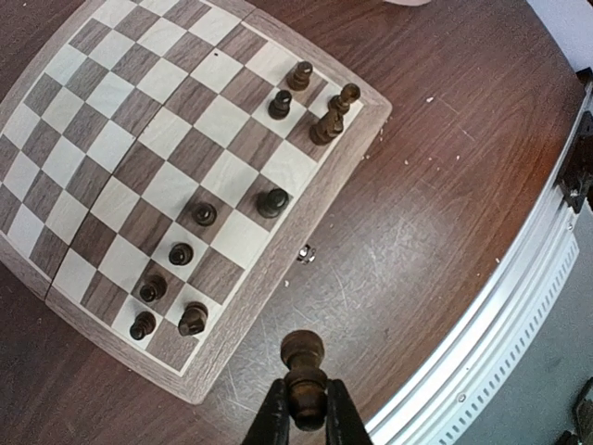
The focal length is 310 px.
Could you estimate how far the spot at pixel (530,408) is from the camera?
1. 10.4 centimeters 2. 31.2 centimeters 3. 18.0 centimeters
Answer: 2. 31.2 centimeters
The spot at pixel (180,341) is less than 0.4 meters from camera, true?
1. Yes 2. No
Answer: 1. Yes
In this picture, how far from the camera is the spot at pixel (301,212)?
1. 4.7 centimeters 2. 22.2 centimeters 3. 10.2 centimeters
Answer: 2. 22.2 centimeters
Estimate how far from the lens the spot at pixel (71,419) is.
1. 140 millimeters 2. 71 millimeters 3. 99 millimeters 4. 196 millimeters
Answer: 4. 196 millimeters
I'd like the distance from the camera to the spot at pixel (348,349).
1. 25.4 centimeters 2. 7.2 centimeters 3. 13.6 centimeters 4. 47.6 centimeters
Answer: 1. 25.4 centimeters
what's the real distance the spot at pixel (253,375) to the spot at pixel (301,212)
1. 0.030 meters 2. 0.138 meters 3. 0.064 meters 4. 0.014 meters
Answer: 2. 0.138 meters
